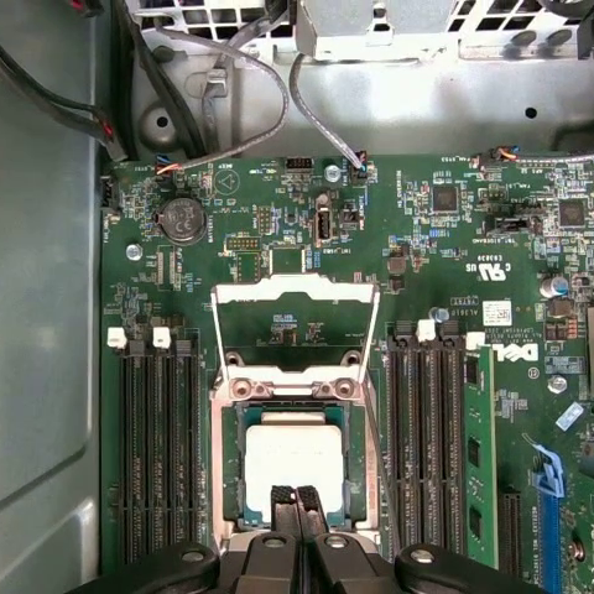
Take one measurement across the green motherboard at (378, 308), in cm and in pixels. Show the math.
True span ≈ 18.0 cm
Opposite edges: (378, 156), (378, 545)
Span in pixels = 545 - 156 = 389 px
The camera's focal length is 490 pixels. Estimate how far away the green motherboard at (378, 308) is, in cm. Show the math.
Depth = focal length × true span / span in pixels = 490 × 18.0 / 389 = 22.7 cm
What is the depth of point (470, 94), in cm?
24.4
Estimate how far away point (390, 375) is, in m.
0.223
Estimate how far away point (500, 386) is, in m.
0.224
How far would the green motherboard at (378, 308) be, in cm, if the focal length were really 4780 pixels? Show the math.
Depth = focal length × true span / span in pixels = 4780 × 18.0 / 389 = 221.2 cm
